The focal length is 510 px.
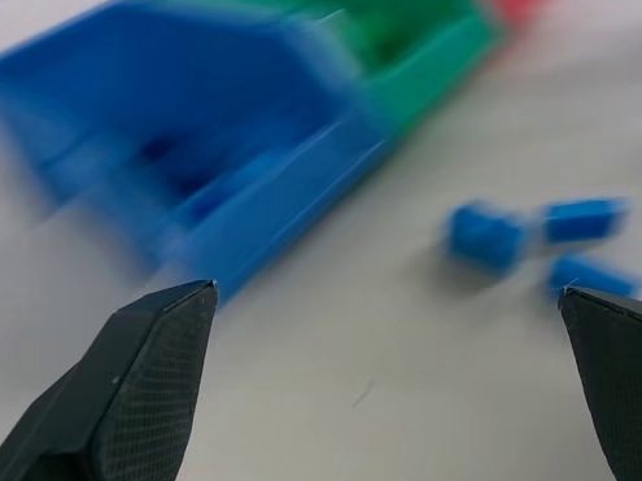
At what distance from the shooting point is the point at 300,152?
0.737ft

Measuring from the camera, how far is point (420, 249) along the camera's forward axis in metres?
0.231

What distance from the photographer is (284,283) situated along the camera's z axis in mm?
228

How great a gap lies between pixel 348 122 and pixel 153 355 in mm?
188

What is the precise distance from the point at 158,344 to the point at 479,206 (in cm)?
18.4

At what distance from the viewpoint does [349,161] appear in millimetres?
244

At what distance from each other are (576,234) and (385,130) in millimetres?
103

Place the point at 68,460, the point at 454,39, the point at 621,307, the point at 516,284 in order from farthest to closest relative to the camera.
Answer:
the point at 454,39 → the point at 516,284 → the point at 621,307 → the point at 68,460

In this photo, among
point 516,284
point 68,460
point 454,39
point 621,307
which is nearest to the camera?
point 68,460

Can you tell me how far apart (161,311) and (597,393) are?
7.3 centimetres

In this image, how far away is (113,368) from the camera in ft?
0.216

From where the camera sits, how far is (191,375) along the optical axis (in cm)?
8.7

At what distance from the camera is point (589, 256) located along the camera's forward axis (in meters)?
0.215

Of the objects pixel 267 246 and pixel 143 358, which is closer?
pixel 143 358

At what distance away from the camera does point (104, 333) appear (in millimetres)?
73

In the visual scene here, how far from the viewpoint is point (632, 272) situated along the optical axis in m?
0.204

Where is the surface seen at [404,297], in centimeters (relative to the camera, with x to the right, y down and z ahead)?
(3.5, 2.4, 21.4)

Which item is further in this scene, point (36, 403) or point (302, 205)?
point (302, 205)

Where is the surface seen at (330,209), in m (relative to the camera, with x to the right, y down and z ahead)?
(0.005, -0.015, 0.259)

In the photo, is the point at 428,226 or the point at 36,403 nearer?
the point at 36,403

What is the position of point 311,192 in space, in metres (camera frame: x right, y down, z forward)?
(-0.004, -0.021, 0.232)

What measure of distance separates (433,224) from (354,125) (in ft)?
0.197

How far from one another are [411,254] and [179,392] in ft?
0.536
